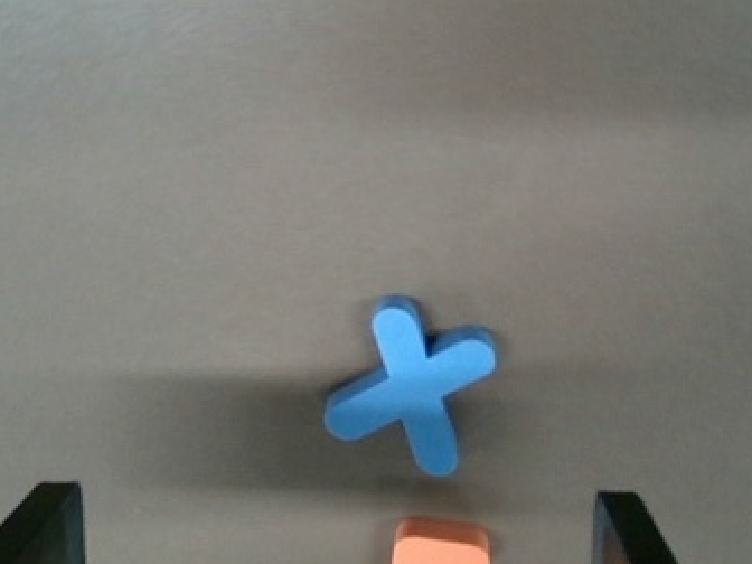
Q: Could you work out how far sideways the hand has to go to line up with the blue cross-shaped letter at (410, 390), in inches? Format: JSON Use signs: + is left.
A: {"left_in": -0.5}
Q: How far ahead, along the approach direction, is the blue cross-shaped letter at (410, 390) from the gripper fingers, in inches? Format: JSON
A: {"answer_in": 0.5}
